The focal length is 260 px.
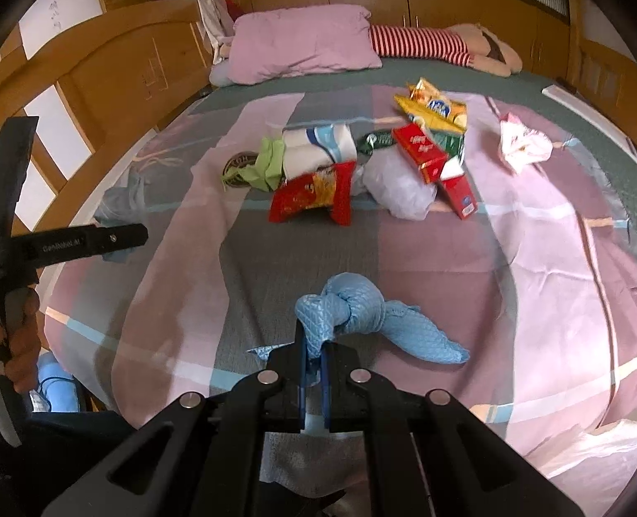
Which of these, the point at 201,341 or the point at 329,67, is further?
the point at 329,67

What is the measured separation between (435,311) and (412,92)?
330 mm

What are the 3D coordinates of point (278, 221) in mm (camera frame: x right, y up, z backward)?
(-41, 38, -258)

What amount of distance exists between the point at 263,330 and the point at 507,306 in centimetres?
19.9

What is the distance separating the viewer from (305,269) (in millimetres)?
221

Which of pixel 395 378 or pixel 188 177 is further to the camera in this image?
pixel 188 177

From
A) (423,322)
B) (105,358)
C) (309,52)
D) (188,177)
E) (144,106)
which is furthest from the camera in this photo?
(309,52)

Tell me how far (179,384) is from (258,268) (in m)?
0.129

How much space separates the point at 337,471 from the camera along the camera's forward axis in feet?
0.409

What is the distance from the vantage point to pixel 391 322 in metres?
0.146

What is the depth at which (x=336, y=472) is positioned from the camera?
124 millimetres

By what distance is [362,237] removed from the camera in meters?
0.233

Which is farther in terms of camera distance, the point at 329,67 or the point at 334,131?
the point at 329,67

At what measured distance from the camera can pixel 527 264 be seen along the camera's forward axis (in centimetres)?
17.8

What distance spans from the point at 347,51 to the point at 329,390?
0.861m

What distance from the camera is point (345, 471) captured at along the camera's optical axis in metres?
0.124

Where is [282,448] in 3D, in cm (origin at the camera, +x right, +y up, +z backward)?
(-2.4, -12.8, -13.5)

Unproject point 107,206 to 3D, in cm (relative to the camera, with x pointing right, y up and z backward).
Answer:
(-16.2, 4.0, -14.3)

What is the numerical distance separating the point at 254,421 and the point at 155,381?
0.623ft

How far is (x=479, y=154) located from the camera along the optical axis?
0.285 m

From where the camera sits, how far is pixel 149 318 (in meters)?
0.214

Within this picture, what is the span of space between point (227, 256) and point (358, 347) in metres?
0.154

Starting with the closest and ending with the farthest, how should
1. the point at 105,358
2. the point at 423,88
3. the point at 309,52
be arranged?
the point at 105,358
the point at 423,88
the point at 309,52
